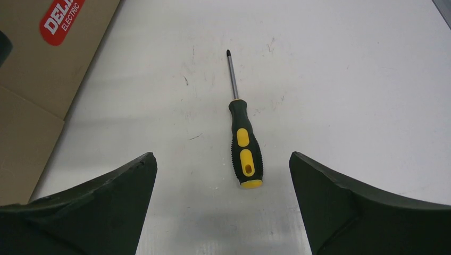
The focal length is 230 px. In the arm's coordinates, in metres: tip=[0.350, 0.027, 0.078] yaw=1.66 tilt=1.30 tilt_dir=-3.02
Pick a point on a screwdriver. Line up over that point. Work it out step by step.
Screwdriver: at (246, 154)
Going straight down, the gripper lands at: (232, 177)
Offset right in the picture ≈ 0.013 m
Offset up in the picture ≈ 0.013 m
Picture right, in the arm's axes = (cos(yaw), sin(yaw)) = (cos(1.66), sin(1.66)) = (-0.089, 0.996)
Picture up, in the arm's axes = (-sin(yaw), cos(yaw)) = (-0.996, -0.089)
Move = offset right × picture right + offset up × picture up = 0.013 × (-0.089, 0.996) + 0.013 × (-0.996, -0.089) = (-0.014, 0.012) m
Goal = tip + move = (0.350, 0.027) + (-0.014, 0.012) = (0.336, 0.039) m
Length of the move = √((-0.014)² + 0.012²) = 0.018 m
Lined up to begin with (within 0.02 m)? 0.018 < 0.02, so yes
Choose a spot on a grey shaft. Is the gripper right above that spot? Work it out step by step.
Grey shaft: at (229, 57)
Going straight down, the gripper lands at: (232, 177)
Offset right in the picture ≈ -0.001 m
Offset up in the picture ≈ 0.135 m
Picture right, in the arm's axes = (cos(yaw), sin(yaw)) = (cos(1.66), sin(1.66)) = (-0.089, 0.996)
Picture up, in the arm's axes = (-sin(yaw), cos(yaw)) = (-0.996, -0.089)
Move = offset right × picture right + offset up × picture up = -0.001 × (-0.089, 0.996) + 0.135 × (-0.996, -0.089) = (-0.134, -0.013) m
Goal = tip + move = (0.350, 0.027) + (-0.134, -0.013) = (0.216, 0.014) m
Length of the move = √((-0.134)² + (-0.013)²) = 0.135 m
Lined up (within 0.02 m)? 0.135 ≥ 0.02, so no
